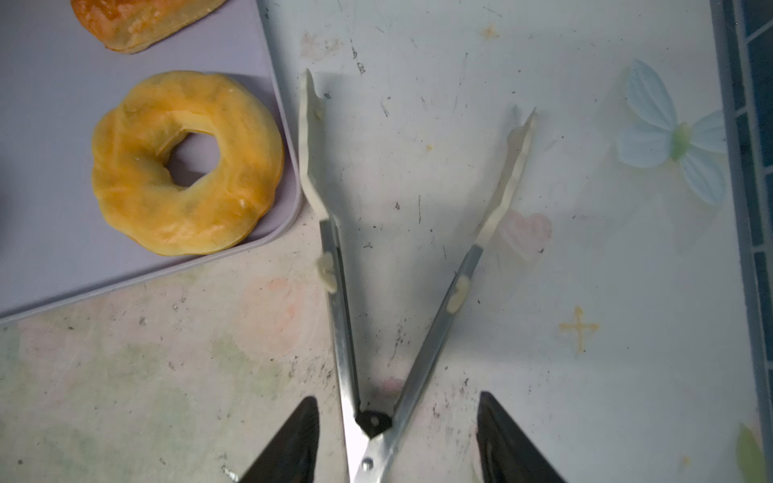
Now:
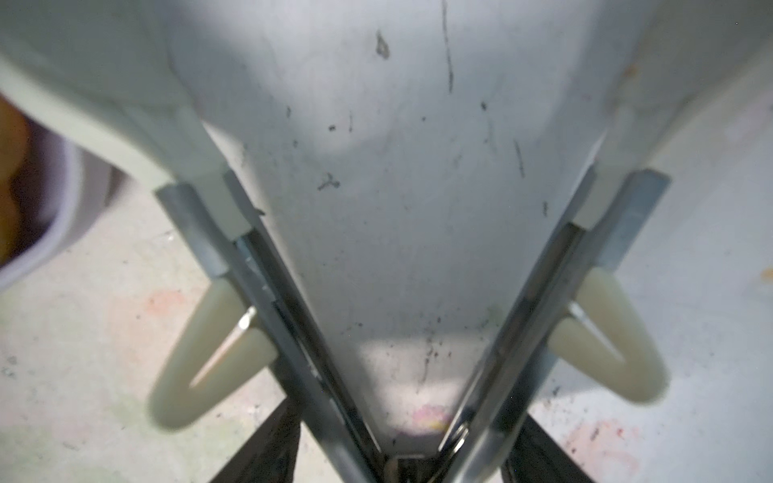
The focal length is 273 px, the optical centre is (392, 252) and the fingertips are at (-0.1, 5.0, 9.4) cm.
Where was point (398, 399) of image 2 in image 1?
[377, 369]
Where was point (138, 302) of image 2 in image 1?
[265, 281]
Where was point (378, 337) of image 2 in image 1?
[373, 323]
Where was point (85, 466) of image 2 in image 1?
[169, 385]
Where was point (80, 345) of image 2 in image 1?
[223, 298]
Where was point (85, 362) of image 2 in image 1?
[219, 308]
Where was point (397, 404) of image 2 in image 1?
[376, 372]
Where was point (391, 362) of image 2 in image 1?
[377, 341]
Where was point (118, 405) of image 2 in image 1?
[219, 340]
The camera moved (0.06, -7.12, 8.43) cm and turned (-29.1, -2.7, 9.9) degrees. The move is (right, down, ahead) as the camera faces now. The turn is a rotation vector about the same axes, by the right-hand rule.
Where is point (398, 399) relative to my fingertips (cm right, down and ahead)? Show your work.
Same point in image 1: (377, 369)
Lens distortion: small
With the camera's turn undone = (377, 369) rotated by (29.1, 2.7, -9.9) degrees = (398, 224)
Shift in y = 224 − 399 = -175 px
Pixels from centre = 224 − 252 = -28 px
Depth = (focal length × move down − pixels from centre × move ahead) ÷ shift = (273 × (-7.12) − (-28) × 8.43) ÷ (-175) = (-1943.76 − (-236.04)) ÷ (-175) = -1707.72 ÷ (-175) = 9.8 cm
Right of the camera ≈ 0.2 cm
Down from the camera ≈ 4.9 cm
From the fingertips = (right, down, depth) − fingertips = (0.2, 4.9, 9.8) − (-0.1, 5.0, 9.4) = (0.3, -0.1, 0.4) cm
Between the fingers? yes
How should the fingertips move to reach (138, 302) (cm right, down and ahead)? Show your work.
Same point in image 1: (265, 281)
Lens distortion: small
With the camera's turn undone = (265, 281) rotated by (29.1, 2.7, -9.9) degrees = (268, 160)
Shift in y = 160 − 302 = -142 px
Pixels from centre = 160 − 252 = -92 px
Depth = (focal length × move down − pixels from centre × move ahead) ÷ shift = (273 × (-7.12) − (-92) × 8.43) ÷ (-142) = (-1943.76 − (-775.56)) ÷ (-142) = -1168.2 ÷ (-142) = 8.2 cm
Right of the camera = (x − centre x) × depth ÷ focal length = (138 − 392) × 8.2 ÷ 273 = -7.6 cm
Down from the camera = (y − centre y) × depth ÷ focal length = (302 − 252) × 8.2 ÷ 273 = 1.5 cm
From the fingertips = (right, down, depth) − fingertips = (-7.6, 1.5, 8.2) − (-0.1, 5.0, 9.4) = (-7.5, -3.5, -1.2) cm
Between the fingers? no
